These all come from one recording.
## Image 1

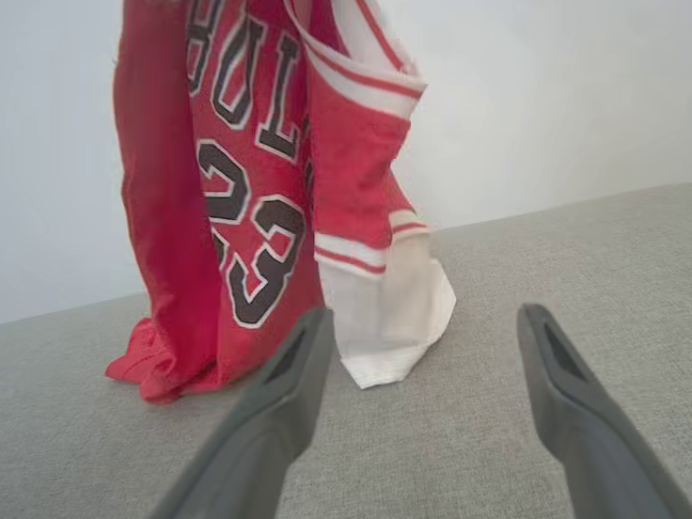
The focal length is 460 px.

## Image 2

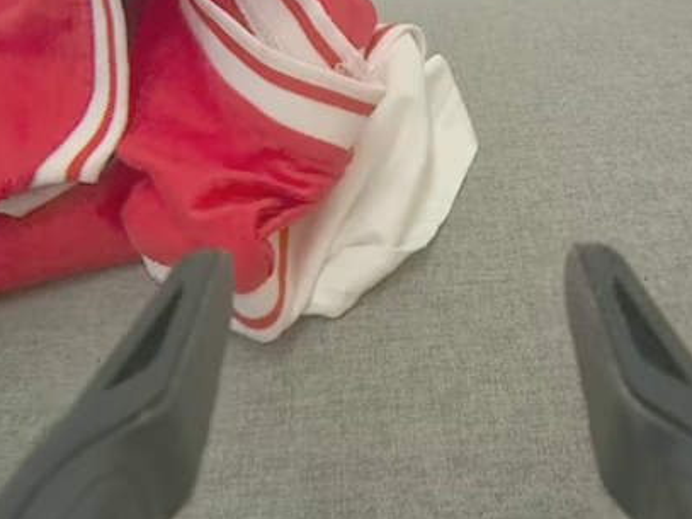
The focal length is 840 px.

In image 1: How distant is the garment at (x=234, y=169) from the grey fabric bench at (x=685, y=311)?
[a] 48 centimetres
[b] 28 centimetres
b
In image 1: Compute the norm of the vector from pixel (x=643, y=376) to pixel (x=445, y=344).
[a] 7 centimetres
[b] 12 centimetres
b
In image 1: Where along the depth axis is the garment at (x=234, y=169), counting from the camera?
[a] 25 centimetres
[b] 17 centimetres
a
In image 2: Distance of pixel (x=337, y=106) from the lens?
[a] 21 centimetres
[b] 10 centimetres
a
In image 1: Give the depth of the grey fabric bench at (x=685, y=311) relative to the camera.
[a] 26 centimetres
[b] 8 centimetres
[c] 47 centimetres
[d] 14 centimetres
a
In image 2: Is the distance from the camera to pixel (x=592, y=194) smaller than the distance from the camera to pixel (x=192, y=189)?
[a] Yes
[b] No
b
